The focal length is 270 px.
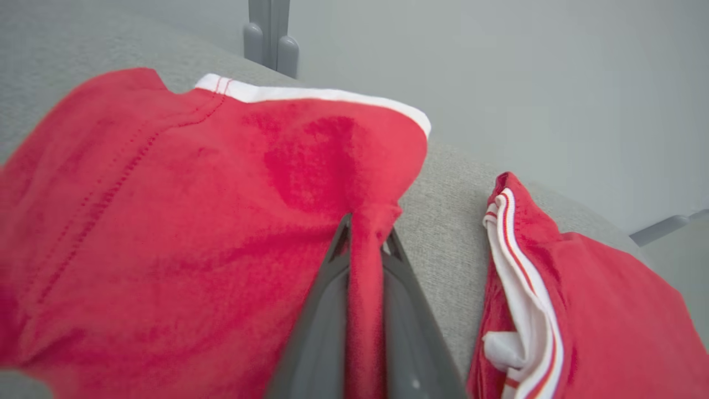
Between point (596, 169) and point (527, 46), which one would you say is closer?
point (527, 46)

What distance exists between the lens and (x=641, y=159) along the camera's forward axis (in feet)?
1.721

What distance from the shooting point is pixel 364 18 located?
452mm

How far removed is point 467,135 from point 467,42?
0.623 ft

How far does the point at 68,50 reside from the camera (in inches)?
7.55

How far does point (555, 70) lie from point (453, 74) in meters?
0.164

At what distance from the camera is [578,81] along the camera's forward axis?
45.0cm

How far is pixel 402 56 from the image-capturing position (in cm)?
48.6

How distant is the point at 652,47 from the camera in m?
0.385

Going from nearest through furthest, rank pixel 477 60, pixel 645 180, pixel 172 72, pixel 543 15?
pixel 172 72 → pixel 543 15 → pixel 477 60 → pixel 645 180

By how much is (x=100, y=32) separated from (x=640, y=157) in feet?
2.777

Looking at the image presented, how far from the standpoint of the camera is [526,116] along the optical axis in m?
0.520

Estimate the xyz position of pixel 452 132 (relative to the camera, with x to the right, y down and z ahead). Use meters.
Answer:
(0.213, -0.139, 0.581)

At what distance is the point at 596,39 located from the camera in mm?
398

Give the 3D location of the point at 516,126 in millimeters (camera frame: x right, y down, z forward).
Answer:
(328, -143, 540)

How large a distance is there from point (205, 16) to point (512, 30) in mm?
531

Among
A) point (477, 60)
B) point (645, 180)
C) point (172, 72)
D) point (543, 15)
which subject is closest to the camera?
point (172, 72)

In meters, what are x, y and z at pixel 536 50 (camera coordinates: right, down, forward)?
(0.297, -0.238, 0.430)

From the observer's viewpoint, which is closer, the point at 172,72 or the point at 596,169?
the point at 172,72

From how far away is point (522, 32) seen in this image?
16.37 inches

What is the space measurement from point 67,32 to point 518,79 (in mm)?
590

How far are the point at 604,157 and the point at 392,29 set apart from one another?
50.2 cm

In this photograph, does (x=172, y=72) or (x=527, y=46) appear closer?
(x=172, y=72)
